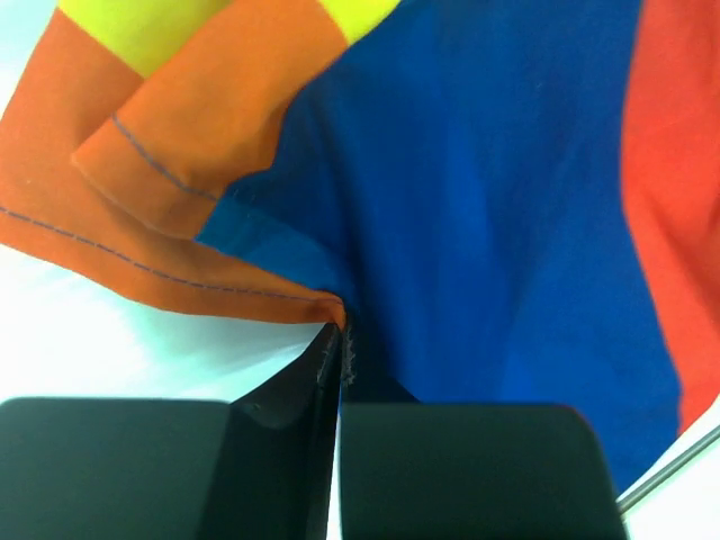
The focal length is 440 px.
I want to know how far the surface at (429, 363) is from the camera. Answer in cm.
16.2 cm
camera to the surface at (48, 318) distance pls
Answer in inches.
4.3 in
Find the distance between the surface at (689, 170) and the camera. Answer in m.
0.175 m
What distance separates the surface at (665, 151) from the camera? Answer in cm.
16.9 cm
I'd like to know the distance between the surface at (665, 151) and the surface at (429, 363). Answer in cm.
12.3 cm
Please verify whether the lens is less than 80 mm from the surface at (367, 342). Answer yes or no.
no
